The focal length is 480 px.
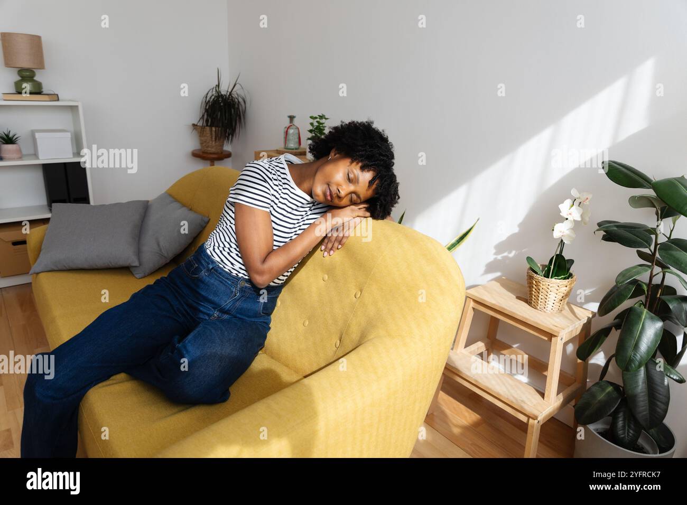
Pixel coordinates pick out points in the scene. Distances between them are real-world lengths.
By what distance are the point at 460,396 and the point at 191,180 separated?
1740 mm

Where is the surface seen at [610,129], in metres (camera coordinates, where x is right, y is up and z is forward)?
(0.96, 0.44, 1.71)

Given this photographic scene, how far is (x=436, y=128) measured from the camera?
2.30m

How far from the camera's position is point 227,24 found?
3.85 metres

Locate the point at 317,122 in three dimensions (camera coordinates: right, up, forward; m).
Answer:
(-0.16, 0.80, 2.92)

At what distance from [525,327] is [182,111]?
3204mm

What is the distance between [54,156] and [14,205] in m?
0.55

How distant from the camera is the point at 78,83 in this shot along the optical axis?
3.33 m

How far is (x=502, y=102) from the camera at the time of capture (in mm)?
2020

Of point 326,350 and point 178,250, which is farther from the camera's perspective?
point 178,250

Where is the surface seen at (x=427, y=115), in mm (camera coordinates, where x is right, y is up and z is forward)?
(410, 669, 2334)

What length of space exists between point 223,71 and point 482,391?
3.30 meters

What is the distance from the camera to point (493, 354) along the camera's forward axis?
2193 mm

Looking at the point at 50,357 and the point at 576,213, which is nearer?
the point at 50,357

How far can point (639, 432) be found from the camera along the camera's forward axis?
1589 mm

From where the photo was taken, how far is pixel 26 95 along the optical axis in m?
2.95

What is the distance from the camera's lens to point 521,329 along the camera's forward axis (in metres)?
2.07

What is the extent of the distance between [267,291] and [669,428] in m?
1.49

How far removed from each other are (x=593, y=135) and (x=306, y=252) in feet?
3.81

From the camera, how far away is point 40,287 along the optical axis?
211 cm
